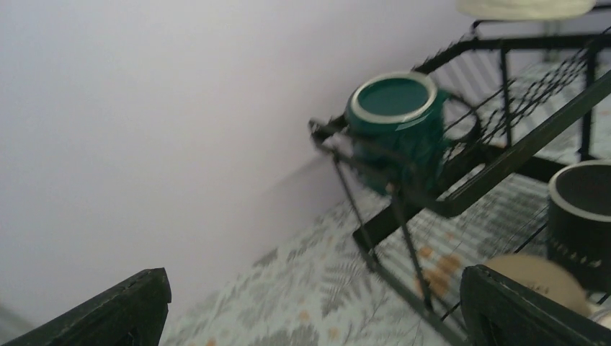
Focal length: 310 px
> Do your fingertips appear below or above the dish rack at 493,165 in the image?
below
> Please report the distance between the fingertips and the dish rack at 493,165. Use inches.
7.2
